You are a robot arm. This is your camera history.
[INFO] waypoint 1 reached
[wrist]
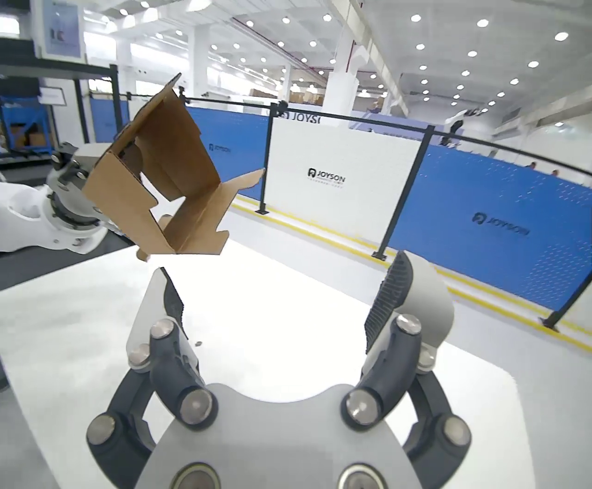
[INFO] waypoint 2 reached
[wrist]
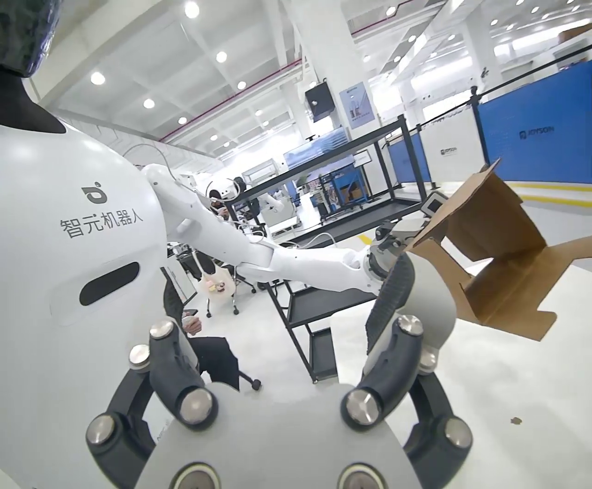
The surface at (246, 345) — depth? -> 157.8 cm
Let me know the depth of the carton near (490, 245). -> 20.6 cm
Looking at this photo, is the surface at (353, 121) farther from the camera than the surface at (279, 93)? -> No
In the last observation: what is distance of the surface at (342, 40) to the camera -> 304.5 cm
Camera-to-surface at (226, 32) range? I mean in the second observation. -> 399.8 cm
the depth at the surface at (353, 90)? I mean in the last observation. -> 318.9 cm
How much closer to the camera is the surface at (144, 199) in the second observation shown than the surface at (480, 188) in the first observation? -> 136.1 cm
